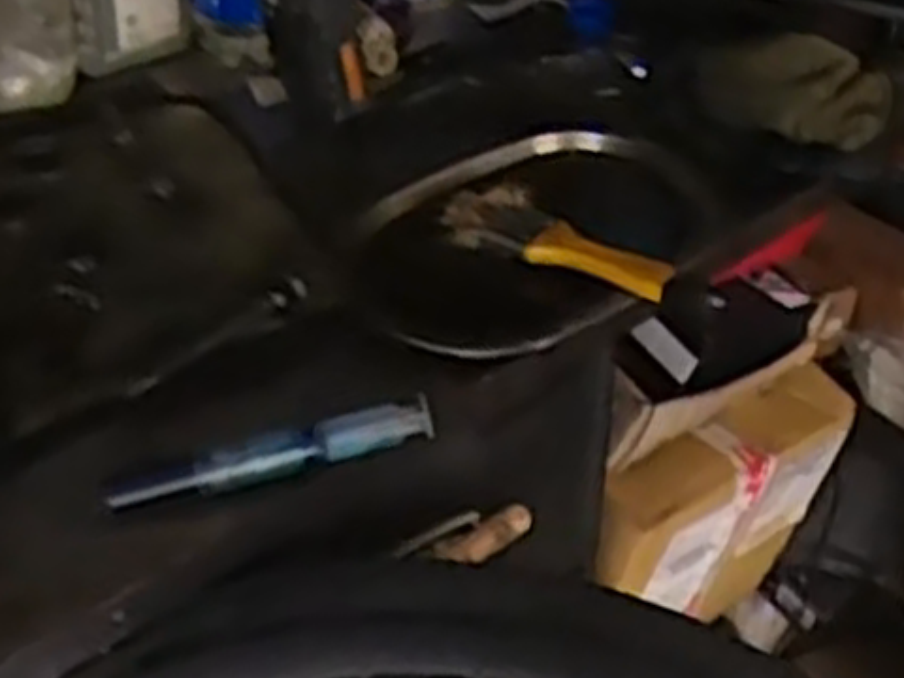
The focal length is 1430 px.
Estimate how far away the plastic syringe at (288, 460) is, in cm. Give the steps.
Endpoints: (102, 500), (433, 419)
Actual size ≈ 15.5 cm
Size in pixels = √((433 - 102)² + (500 - 419)²) = 341 px
Depth = focal length × actual size / size in pixels = 1430 × 15.5 / 341 = 65.0 cm
